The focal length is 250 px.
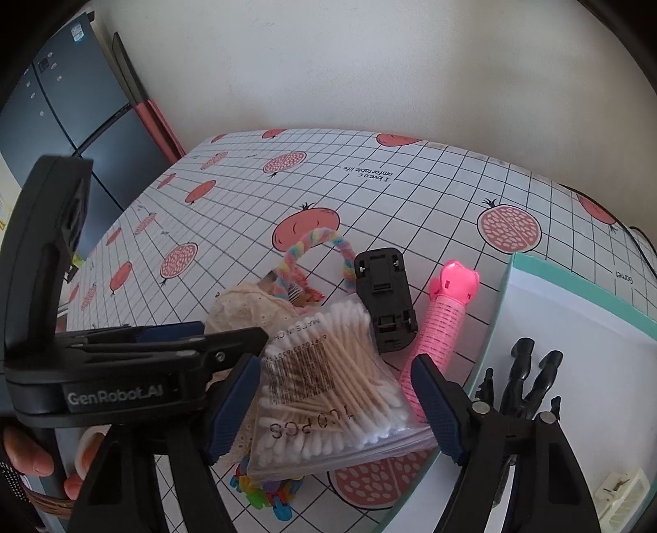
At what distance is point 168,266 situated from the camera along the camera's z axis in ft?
0.94

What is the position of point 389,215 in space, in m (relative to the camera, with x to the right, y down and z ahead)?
(0.053, -0.069, 0.224)

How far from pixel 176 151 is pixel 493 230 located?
169.1cm

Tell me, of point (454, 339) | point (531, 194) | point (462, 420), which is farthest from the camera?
point (531, 194)

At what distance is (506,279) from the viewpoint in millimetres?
127

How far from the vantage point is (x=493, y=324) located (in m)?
0.12

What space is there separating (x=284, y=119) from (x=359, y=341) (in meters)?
0.60

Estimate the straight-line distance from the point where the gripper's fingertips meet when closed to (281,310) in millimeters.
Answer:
40

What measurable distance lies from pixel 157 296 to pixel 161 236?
14.5cm

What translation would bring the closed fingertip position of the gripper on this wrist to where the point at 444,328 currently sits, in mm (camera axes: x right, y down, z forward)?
(61, -15, 0)

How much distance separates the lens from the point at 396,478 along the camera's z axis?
111 millimetres

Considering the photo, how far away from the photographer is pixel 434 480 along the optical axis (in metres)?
0.10

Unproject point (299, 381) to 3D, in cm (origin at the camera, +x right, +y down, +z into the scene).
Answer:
(-1.4, 4.1, 10.5)

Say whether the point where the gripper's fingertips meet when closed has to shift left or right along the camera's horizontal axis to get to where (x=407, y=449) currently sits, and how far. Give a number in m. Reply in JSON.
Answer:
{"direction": "right", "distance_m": 0.032}

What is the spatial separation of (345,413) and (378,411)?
0.01 meters

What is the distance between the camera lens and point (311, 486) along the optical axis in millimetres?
119

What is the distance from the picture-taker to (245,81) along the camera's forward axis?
0.46 meters

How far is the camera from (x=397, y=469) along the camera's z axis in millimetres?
114

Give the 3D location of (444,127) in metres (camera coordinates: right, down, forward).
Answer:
(0.174, -0.252, 0.306)

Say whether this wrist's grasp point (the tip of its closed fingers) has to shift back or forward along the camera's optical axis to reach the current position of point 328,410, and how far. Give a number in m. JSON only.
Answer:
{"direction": "back", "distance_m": 0.032}

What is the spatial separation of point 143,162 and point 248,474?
1659 mm

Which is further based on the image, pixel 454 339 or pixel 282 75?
pixel 282 75

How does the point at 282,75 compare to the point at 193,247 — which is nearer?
the point at 193,247

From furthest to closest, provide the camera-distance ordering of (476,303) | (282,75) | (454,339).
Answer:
(282,75)
(476,303)
(454,339)

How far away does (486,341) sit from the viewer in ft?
0.42

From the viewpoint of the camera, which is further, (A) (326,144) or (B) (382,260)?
(A) (326,144)

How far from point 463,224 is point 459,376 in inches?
5.20
